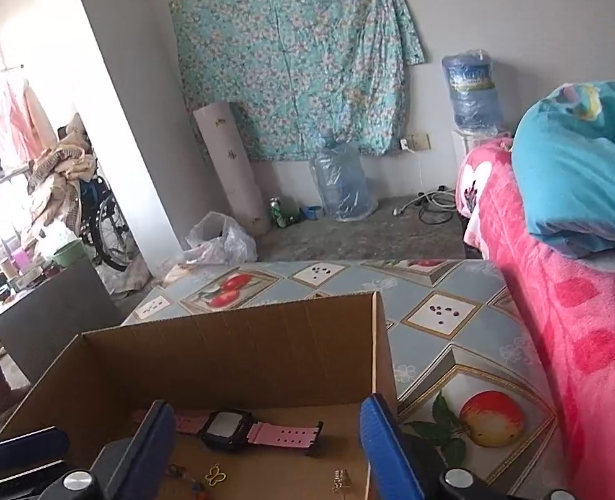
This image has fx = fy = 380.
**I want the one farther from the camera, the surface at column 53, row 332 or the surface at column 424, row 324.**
the surface at column 53, row 332

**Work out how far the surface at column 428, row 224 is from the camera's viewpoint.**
approx. 5.7 ft

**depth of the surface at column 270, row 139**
approx. 7.0 ft

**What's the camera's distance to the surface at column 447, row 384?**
approx. 1.0 ft

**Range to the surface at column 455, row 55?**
approx. 5.2 ft

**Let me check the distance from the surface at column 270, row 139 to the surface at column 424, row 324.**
approx. 6.3 ft

